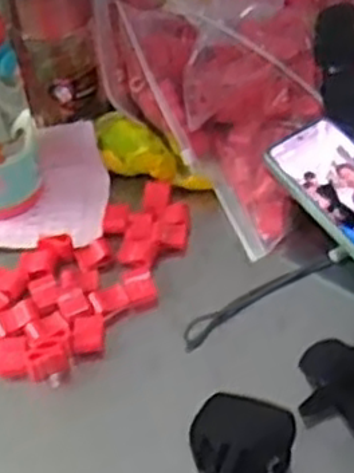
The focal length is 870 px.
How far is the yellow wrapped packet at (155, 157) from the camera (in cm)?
72.2
